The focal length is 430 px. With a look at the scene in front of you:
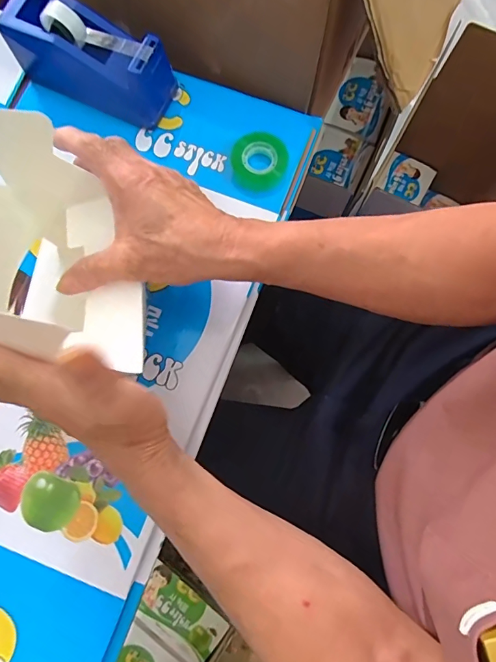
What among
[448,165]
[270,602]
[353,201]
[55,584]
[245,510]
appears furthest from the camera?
[448,165]

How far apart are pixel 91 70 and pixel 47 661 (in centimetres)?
50.7

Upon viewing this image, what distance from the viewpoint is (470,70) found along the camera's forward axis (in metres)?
0.709

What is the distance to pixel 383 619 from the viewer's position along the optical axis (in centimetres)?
29.1

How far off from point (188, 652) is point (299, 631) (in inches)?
16.25

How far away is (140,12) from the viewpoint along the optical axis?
0.416 m

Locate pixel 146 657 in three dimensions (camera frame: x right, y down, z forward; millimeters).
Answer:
(-134, 429, 577)

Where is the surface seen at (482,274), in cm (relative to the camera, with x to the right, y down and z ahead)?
(15.6, -3.8, 28.8)

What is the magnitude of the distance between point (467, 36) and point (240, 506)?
29.49 inches

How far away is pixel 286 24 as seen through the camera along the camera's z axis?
365 mm

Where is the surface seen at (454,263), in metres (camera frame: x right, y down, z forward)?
(0.138, -0.046, 0.289)

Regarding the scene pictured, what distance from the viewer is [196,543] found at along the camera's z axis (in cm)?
28.1

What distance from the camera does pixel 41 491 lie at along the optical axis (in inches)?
14.55

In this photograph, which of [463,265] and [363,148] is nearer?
[463,265]

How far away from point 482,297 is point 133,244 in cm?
24.3

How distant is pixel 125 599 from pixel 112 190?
12.74 inches

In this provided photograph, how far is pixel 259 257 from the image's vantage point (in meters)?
0.293

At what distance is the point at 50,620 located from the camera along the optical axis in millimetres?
350

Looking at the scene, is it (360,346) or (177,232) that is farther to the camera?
(360,346)

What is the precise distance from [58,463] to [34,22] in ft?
1.305

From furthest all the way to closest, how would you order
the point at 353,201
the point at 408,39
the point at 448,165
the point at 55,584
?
the point at 448,165 > the point at 353,201 > the point at 408,39 > the point at 55,584

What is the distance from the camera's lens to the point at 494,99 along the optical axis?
74.9 cm
